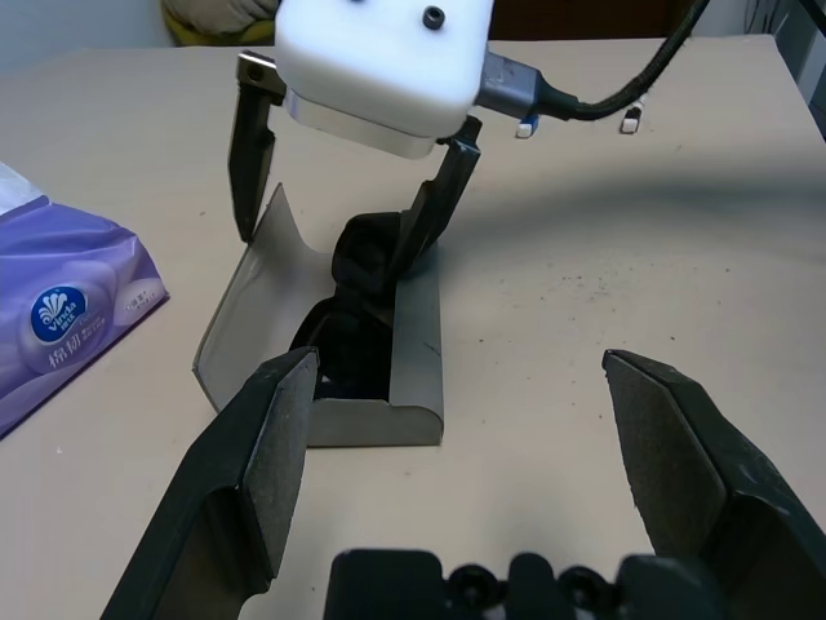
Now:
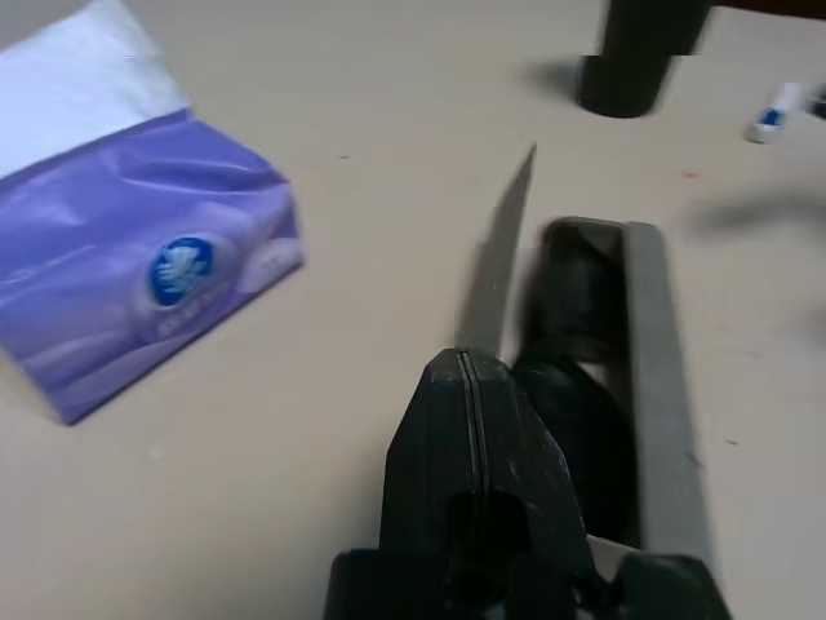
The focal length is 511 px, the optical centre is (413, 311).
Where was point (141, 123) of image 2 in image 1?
[5, 213]
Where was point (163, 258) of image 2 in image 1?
[41, 305]
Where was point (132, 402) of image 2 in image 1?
[38, 423]
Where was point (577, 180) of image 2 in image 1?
[386, 189]
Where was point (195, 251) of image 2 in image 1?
[64, 296]
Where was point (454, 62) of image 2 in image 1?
[292, 120]
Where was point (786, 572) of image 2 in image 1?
[508, 403]
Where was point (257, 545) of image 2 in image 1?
[143, 485]
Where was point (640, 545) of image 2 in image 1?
[387, 399]
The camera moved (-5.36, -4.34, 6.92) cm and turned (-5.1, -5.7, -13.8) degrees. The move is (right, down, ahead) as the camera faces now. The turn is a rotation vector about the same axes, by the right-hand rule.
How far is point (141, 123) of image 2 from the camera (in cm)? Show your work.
In image 1: (5, 213)
Lens distortion: small
With the camera's turn undone = (5, 213) rotated by (5.1, 5.7, 13.8) degrees = (110, 88)
Disparity in y = 88 - 123 = -35 px
Pixels from centre = 88 - 311 = -223 px
Depth = (focal length × move down - pixels from centre × move ahead) / disparity = (511 × (-4.34) - (-223) × 6.92) / (-35) = (-2217.74 - (-1543.16)) / (-35) = -674.58 / (-35) = 19.3 cm
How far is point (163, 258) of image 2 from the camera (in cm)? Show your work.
In image 1: (41, 305)
Lens distortion: small
With the camera's turn undone = (41, 305) rotated by (5.1, 5.7, 13.8) degrees = (126, 183)
Disparity in y = 183 - 258 = -75 px
Pixels from centre = 183 - 311 = -128 px
Depth = (focal length × move down - pixels from centre × move ahead) / disparity = (511 × (-4.34) - (-128) × 6.92) / (-75) = (-2217.74 - (-885.76)) / (-75) = -1331.98 / (-75) = 17.8 cm
